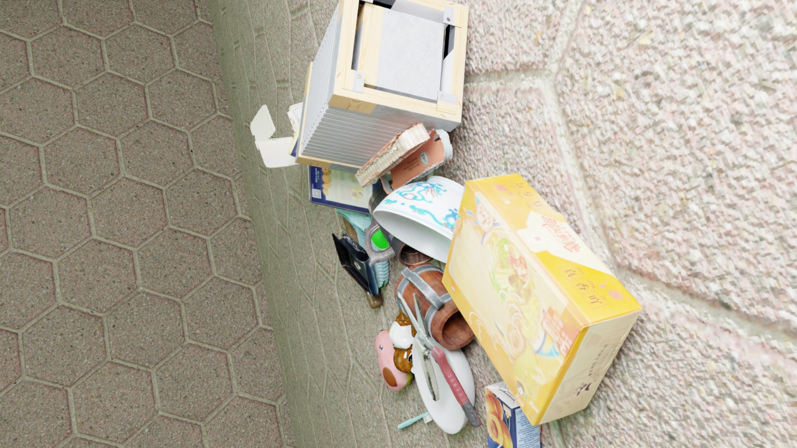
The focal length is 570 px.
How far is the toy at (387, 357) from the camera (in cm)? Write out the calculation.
Endpoints: (376, 336), (404, 388)
Real size ≈ 10.6 cm
Apparent size = sqrt((404 - 376)^2 + (388 - 336)^2) = 59 px
Depth = focal length * real size / apparent size = 570 * 10.6 / 59 = 102.4 cm
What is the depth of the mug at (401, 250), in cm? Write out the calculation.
Endpoints: (374, 189), (421, 265)
Real size ≈ 13.0 cm
Apparent size = sqrt((421 - 374)^2 + (265 - 189)^2) = 89 px
Depth = focal length * real size / apparent size = 570 * 13.0 / 89 = 83.3 cm
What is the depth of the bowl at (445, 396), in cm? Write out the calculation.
Endpoints: (418, 340), (450, 434)
Real size ≈ 14.2 cm
Apparent size = sqrt((450 - 418)^2 + (434 - 340)^2) = 99 px
Depth = focal length * real size / apparent size = 570 * 14.2 / 99 = 81.8 cm
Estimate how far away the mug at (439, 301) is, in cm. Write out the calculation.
Endpoints: (415, 266), (456, 350)
Real size ≈ 12.3 cm
Apparent size = sqrt((456 - 415)^2 + (350 - 266)^2) = 93 px
Depth = focal length * real size / apparent size = 570 * 12.3 / 93 = 75.4 cm
